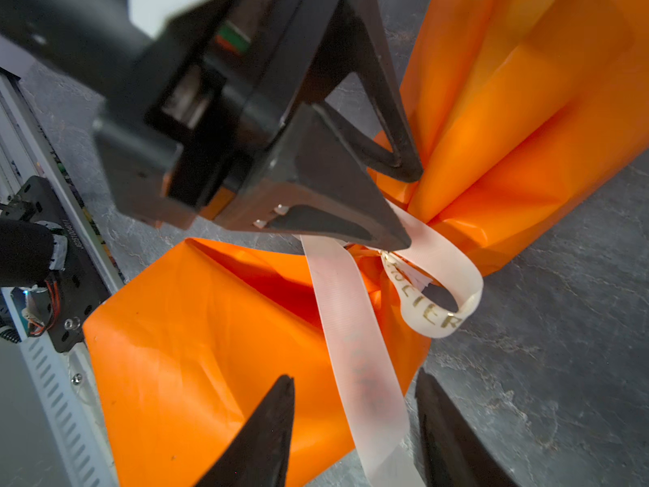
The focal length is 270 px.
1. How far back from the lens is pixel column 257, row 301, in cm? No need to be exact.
15 cm or so.
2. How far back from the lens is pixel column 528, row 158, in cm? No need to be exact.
12 cm or so.
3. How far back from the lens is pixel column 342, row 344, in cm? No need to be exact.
13 cm or so.
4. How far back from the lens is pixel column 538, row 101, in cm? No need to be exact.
10 cm or so.
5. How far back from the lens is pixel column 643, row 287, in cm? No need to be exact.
15 cm or so.
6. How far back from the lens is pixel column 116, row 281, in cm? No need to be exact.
31 cm or so.
